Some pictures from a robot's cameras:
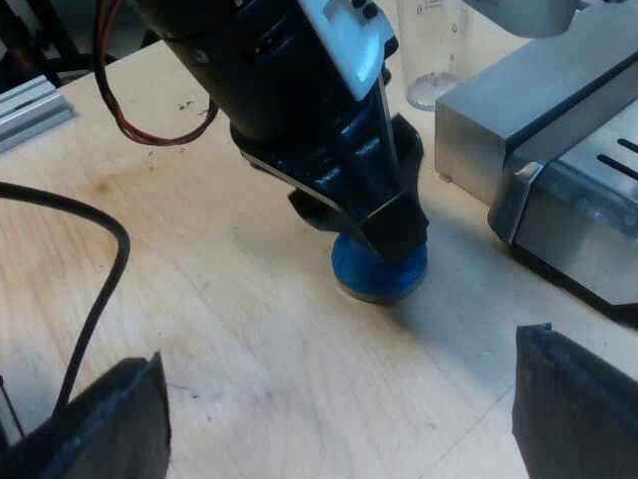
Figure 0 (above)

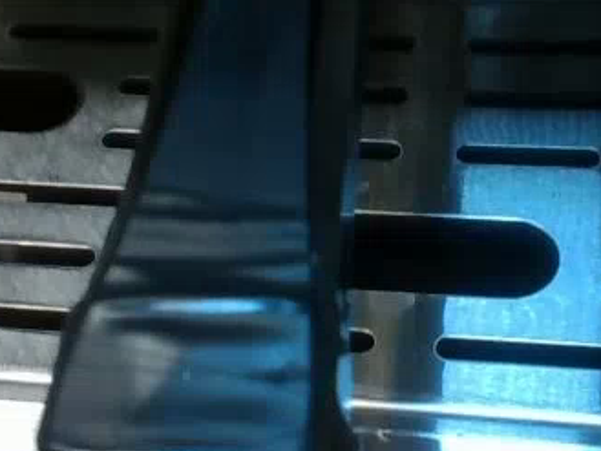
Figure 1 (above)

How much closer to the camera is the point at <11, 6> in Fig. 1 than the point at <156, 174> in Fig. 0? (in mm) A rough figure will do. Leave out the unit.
128
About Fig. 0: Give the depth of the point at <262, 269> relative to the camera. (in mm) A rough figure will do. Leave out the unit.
342
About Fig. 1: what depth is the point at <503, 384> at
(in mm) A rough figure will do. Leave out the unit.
206
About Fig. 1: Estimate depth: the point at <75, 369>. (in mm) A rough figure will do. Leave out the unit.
103
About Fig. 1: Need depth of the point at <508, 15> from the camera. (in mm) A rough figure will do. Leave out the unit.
261
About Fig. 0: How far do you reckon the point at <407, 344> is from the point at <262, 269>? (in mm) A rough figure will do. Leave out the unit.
93
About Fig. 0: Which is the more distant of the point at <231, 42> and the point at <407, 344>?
point at <407, 344>
